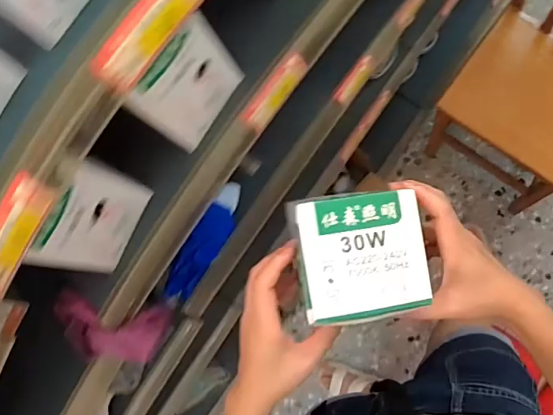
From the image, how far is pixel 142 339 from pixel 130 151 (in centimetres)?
22.2

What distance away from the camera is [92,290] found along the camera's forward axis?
562 mm

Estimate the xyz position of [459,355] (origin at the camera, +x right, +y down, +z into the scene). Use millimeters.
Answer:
(261, 224, 657)

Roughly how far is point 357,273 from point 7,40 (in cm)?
32.7

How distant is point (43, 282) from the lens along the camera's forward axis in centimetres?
58.9

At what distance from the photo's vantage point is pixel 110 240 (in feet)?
1.66

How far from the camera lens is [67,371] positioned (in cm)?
60.5

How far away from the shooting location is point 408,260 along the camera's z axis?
0.39 meters

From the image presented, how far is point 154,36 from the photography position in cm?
30.9

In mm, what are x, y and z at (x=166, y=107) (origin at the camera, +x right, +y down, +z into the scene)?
(-105, -92, 442)

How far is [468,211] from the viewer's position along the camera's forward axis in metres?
1.43

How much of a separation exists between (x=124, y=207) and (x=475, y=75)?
88.2 cm

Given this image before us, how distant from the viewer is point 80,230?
444mm

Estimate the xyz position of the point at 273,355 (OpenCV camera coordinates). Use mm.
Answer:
(-6, 128, 411)

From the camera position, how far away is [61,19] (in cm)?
30.3
